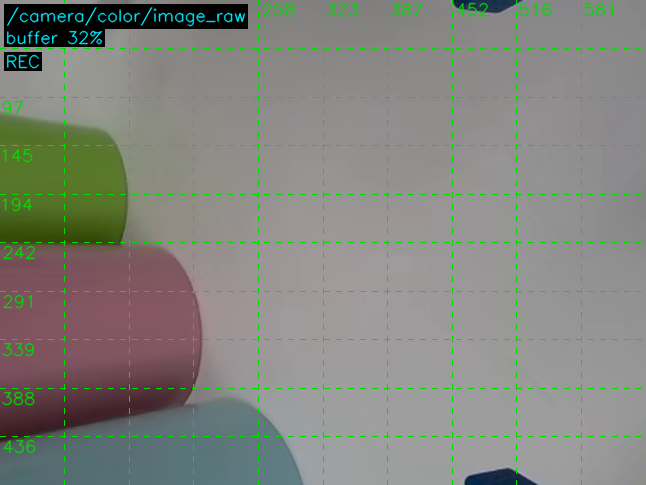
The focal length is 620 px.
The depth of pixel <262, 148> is 43.6cm.
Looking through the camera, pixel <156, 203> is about 52.0cm away.
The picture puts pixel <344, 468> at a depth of 37.1cm.
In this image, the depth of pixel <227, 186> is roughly 45.7cm.
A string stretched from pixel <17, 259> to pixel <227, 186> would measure 15.1cm.
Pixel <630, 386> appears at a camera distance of 27.5cm.
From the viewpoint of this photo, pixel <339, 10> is 39.5cm away.
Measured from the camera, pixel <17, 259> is 39.7cm away.
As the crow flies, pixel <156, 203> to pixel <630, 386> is 38.2cm.
